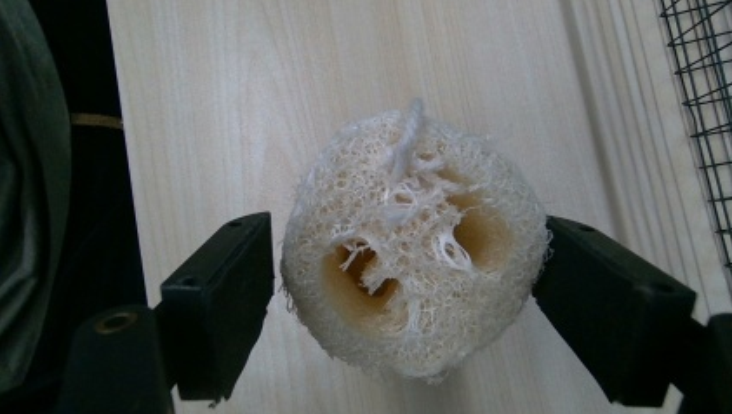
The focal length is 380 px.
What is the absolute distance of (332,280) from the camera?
87 mm

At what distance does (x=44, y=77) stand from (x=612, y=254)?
0.362m

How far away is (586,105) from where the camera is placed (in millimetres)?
160

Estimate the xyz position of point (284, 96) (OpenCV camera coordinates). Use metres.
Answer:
(-0.037, -0.050, 0.171)

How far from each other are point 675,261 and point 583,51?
0.096 m

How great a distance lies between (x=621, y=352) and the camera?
0.219ft

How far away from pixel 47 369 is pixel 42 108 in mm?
183

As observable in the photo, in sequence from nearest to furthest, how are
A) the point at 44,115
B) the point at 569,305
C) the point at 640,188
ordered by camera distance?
1. the point at 569,305
2. the point at 640,188
3. the point at 44,115

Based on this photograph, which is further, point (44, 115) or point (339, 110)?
point (44, 115)

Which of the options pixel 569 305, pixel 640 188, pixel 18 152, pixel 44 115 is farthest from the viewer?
pixel 44 115

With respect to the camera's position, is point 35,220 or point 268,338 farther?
point 35,220

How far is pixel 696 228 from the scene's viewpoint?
0.153 meters

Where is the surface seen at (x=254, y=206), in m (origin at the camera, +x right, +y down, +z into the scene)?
(-0.050, 0.000, 0.169)

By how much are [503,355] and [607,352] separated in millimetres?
94

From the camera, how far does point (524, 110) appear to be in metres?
0.162

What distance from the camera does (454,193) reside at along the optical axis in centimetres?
8.3

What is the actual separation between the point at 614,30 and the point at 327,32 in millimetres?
125

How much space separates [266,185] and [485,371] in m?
0.123

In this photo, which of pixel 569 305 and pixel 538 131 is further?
pixel 538 131

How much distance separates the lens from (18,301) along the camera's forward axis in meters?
0.240

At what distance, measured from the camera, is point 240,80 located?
174mm

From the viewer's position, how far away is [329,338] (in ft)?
0.287

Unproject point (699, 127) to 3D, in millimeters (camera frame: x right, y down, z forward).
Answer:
(138, -33, 156)
